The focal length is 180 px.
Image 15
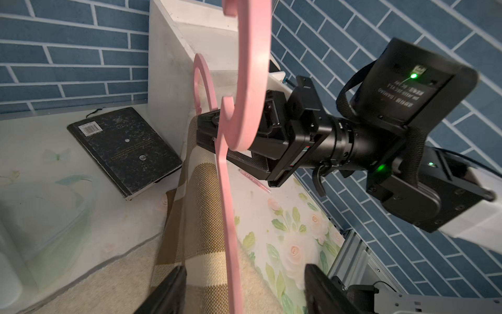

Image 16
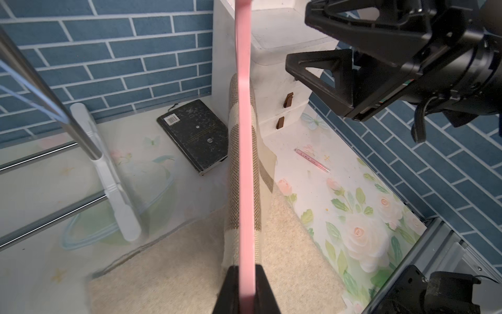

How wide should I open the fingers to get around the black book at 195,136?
149mm
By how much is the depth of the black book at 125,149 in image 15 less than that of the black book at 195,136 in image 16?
76mm
